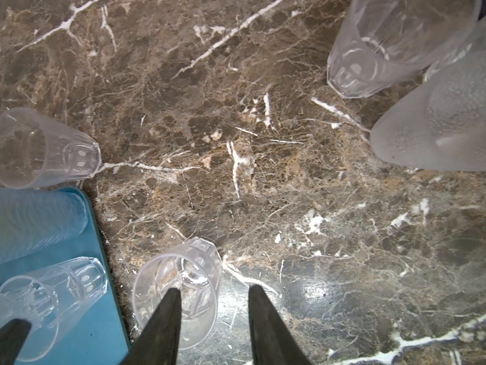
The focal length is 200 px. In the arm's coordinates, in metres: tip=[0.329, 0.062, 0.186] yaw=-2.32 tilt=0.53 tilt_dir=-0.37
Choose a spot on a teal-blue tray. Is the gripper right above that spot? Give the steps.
Teal-blue tray: pixel (97, 344)
Spot straight below the gripper: (241, 225)
Offset right in the image ≈ -0.213 m
Offset up in the image ≈ -0.169 m
Image right, in the arm's axes = (cos(yaw), sin(yaw)) = (cos(-2.32), sin(-2.32)) = (-0.681, -0.732)
Image up, in the arm's axes = (-sin(yaw), cos(yaw)) = (0.732, -0.681)
Move = offset right × image right + offset up × image up = -0.213 × (-0.681, -0.732) + (-0.169) × (0.732, -0.681) = (0.021, 0.271) m
Target = tip + move = (0.329, 0.062) + (0.021, 0.271) = (0.350, 0.333) m
Distance to move = √(0.021² + 0.271²) = 0.272 m
Lined up (within 0.02 m)? 0.272 ≥ 0.02, so no
